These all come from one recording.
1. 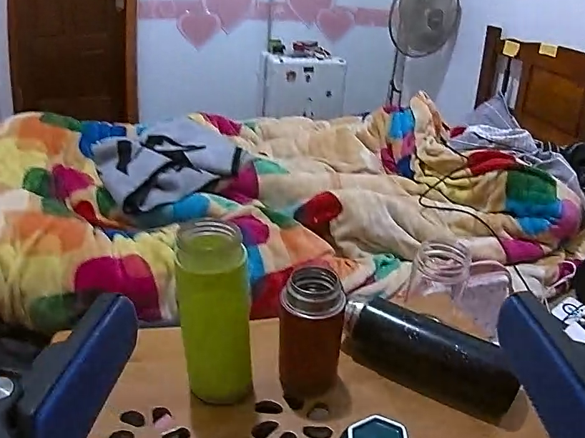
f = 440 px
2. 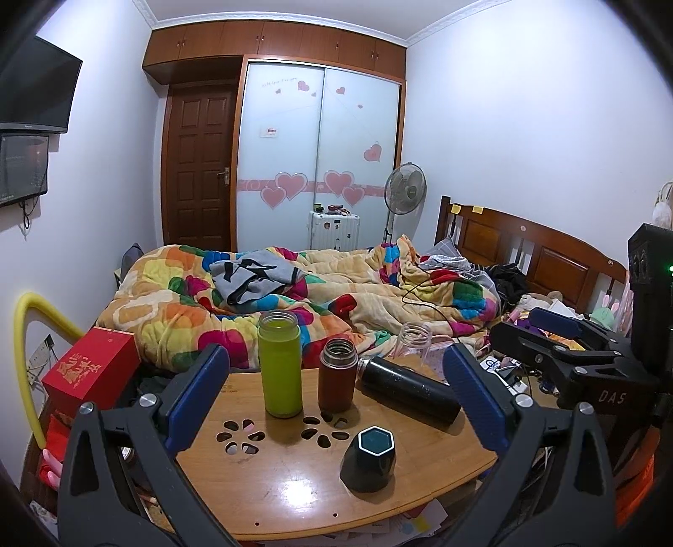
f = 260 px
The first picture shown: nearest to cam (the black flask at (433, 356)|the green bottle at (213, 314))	The green bottle.
